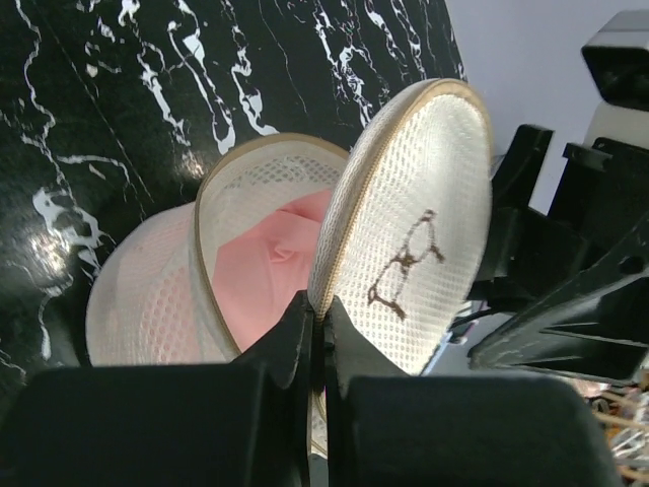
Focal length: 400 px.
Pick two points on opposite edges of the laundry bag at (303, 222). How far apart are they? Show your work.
Real size ≈ 21.2 cm
Edge pixels: (149, 218), (487, 228)
Size in pixels = √((487 - 149)² + (228 - 218)²) = 338 px
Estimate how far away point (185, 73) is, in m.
0.292
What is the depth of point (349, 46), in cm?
41.7
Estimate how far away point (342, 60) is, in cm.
40.8
